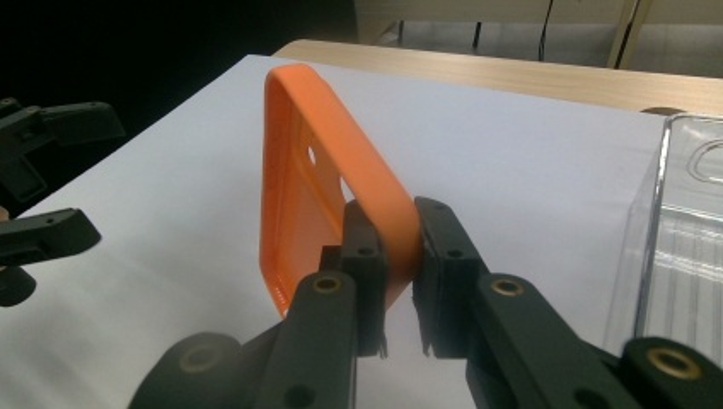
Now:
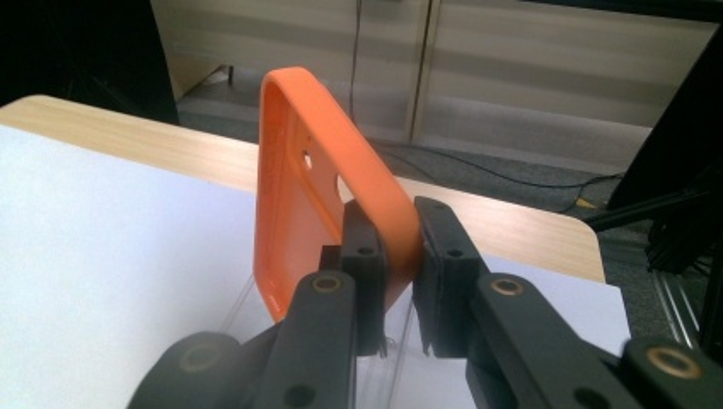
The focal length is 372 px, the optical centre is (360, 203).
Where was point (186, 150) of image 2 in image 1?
[446, 70]
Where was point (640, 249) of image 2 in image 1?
out of view
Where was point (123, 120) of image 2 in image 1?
[376, 50]
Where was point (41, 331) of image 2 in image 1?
hidden
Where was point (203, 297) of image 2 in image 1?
[532, 187]
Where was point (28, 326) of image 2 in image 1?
hidden
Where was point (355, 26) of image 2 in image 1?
out of view
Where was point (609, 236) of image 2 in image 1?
out of view
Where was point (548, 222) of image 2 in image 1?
out of view
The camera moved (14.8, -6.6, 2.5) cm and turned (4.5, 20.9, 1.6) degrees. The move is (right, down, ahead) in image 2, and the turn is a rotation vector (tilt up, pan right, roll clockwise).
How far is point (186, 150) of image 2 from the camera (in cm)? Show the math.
In image 1: (446, 70)
Lens distortion: small
With the camera's turn undone = (446, 70) rotated by (-4.5, -20.9, -1.6) degrees = (305, 104)
Disparity in x = 305 - 186 = 119 px
Pixels from centre = 305 - 360 = -55 px
Depth = (focal length * move right - pixels from centre * move ahead) / disparity = (372 * 14.8 - (-55) * 2.5) / 119 = (5505.6 - (-137.5)) / 119 = 5643.1 / 119 = 47.4 cm
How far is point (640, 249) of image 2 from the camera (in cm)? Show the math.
In image 1: out of view, so can't triangulate
Depth: about 127.2 cm
